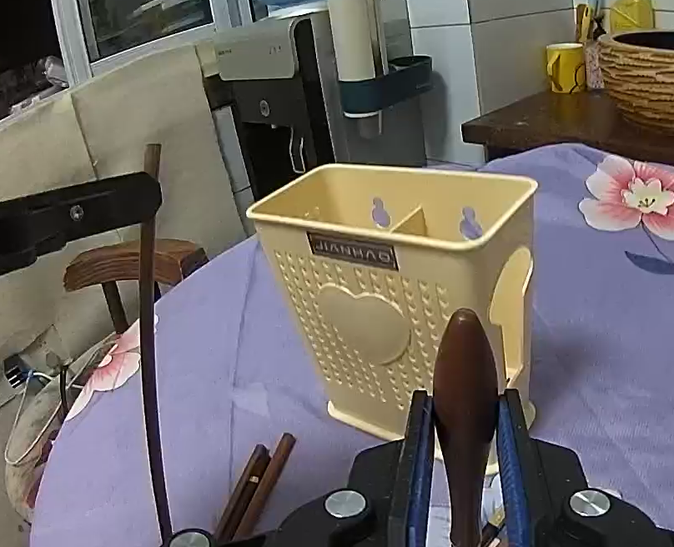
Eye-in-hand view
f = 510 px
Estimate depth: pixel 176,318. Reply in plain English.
I'd estimate 51.9 cm.
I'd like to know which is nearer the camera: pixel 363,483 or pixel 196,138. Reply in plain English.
Going with pixel 363,483.
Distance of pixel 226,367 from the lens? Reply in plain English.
Roughly 42.6 cm from the viewpoint.
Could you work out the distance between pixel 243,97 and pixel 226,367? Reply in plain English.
My estimate is 77.7 cm.
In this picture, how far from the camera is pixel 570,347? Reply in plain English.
About 33.8 cm.
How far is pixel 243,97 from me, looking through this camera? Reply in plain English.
Looks like 104.9 cm.
